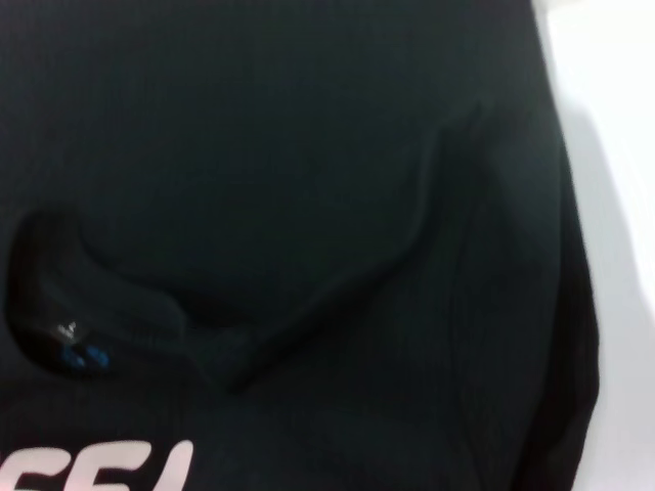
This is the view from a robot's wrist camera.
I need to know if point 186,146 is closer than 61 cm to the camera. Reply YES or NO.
YES
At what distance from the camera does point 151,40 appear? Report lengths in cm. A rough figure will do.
42 cm
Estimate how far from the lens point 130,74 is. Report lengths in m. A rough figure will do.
0.42 m
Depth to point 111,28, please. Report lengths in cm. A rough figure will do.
44 cm
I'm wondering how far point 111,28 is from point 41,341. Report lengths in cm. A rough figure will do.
22 cm
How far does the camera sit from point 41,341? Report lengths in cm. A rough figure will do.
35 cm
